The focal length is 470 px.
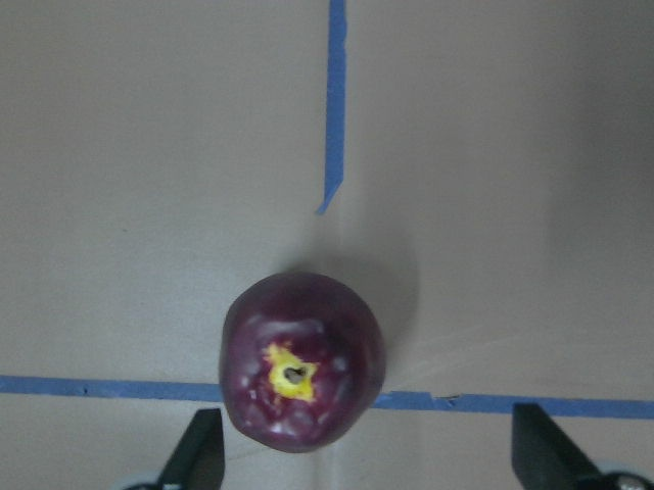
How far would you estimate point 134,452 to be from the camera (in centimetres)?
26.4

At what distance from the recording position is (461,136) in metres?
0.25

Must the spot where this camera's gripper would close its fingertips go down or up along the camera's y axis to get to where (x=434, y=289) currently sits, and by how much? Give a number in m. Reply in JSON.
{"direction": "up", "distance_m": 0.035}

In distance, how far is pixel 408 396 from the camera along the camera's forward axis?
10.06 inches

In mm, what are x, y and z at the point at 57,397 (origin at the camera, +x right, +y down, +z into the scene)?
(-151, 85, 265)

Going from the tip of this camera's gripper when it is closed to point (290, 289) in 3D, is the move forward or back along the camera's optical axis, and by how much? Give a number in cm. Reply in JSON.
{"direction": "forward", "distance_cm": 4.6}

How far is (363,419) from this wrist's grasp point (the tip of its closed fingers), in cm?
10.4

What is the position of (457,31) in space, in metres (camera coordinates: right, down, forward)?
(0.067, -0.111, 0.244)

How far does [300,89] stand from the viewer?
25.0 cm

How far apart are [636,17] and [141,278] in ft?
0.96

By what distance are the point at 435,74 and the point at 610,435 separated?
0.21m

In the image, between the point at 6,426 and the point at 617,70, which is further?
the point at 6,426

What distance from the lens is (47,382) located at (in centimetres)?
26.4

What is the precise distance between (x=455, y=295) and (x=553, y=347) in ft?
0.19

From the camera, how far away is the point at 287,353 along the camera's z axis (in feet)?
0.64

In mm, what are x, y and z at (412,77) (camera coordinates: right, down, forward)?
(44, -88, 247)

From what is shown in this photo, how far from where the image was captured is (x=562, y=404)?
251mm

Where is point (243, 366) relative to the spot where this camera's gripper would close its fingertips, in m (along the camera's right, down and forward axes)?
(-0.048, -0.007, 0.038)

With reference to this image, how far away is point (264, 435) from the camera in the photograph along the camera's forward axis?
0.20 metres

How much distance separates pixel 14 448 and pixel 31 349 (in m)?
0.06

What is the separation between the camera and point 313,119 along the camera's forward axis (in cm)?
25.1

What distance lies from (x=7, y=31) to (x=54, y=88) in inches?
1.64

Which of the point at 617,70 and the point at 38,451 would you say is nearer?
the point at 617,70

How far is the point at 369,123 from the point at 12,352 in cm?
23.4
